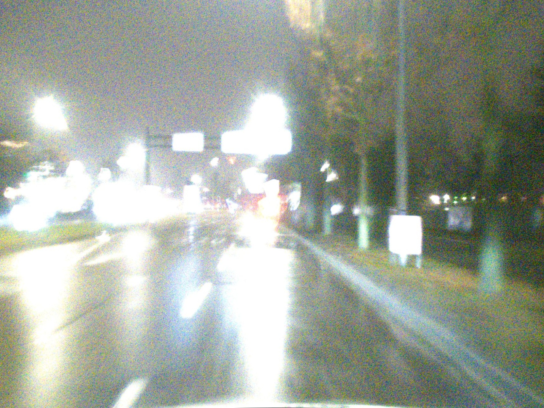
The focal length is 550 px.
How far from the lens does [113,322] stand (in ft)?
23.6

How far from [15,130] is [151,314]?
153 ft

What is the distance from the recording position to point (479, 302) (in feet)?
26.2

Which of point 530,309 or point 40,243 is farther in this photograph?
point 40,243

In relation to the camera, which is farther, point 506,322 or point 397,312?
point 397,312

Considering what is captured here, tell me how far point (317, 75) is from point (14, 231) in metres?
14.9

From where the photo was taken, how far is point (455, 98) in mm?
17337

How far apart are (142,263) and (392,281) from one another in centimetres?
686

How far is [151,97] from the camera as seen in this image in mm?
41692

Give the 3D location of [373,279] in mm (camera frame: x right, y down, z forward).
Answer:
(1965, 1405, 10660)

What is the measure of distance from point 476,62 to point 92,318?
666 cm

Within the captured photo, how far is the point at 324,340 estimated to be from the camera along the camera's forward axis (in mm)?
6480

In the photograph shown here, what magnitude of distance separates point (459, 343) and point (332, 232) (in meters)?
22.1

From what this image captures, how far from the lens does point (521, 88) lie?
7.46 m

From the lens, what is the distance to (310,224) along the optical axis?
125 ft

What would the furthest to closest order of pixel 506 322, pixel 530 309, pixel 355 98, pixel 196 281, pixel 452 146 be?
pixel 196 281, pixel 452 146, pixel 355 98, pixel 530 309, pixel 506 322

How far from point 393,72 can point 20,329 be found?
12.4m

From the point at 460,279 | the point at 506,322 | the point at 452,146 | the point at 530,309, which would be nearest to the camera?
the point at 506,322

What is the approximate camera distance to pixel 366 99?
18172 millimetres

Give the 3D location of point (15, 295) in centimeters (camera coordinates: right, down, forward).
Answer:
(-422, 143, 907)

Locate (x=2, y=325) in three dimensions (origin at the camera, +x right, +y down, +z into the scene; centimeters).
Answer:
(-334, 144, 686)

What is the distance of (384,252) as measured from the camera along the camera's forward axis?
17377 mm
